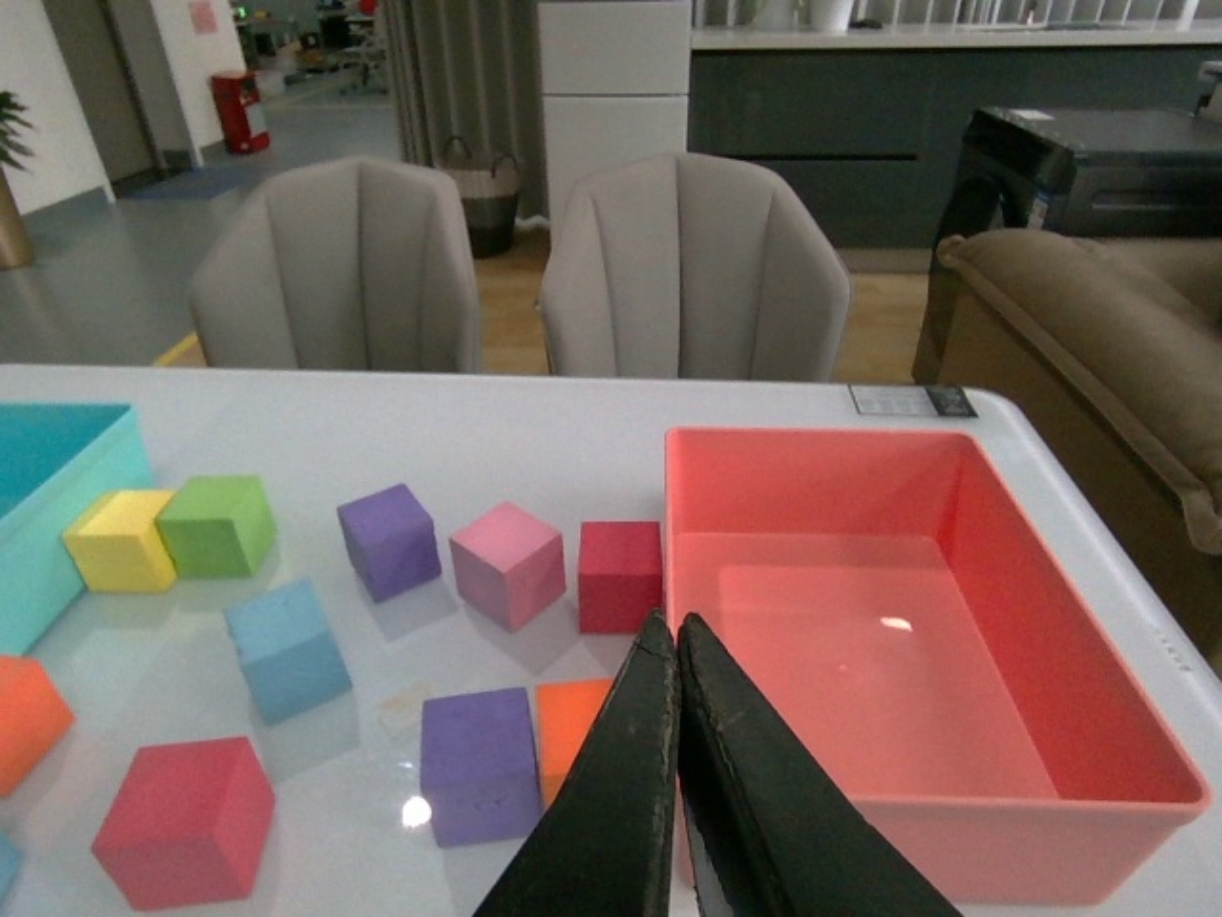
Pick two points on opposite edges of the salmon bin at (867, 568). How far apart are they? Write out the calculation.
Physical span: about 37.7 cm
Edge pixels: (717, 429), (1150, 855)
Span in the image = sqrt((1150 - 717)^2 + (855 - 429)^2) = 607 px
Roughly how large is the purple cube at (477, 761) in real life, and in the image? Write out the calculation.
Physical span: about 8.3 cm
Edge pixels: (468, 693), (488, 841)
Span in the image = sqrt((488 - 468)^2 + (841 - 693)^2) = 149 px
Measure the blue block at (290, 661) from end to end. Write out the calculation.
Physical span: about 8.2 cm
Edge pixels: (263, 596), (309, 707)
Span in the image = sqrt((309 - 263)^2 + (707 - 596)^2) = 120 px
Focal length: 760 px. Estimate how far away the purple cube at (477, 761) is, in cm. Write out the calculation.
Depth = focal length * physical span / span in the image = 760 * 8.3 / 149 = 42.3 cm
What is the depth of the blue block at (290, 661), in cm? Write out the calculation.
Depth = focal length * physical span / span in the image = 760 * 8.2 / 120 = 51.9 cm
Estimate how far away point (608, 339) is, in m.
1.218
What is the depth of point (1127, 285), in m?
1.260
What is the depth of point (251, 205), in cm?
118.2
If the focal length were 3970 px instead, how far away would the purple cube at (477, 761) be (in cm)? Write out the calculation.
Depth = focal length * physical span / span in the image = 3970 * 8.3 / 149 = 221.1 cm
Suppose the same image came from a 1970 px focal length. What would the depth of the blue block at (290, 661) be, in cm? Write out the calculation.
Depth = focal length * physical span / span in the image = 1970 * 8.2 / 120 = 134.6 cm
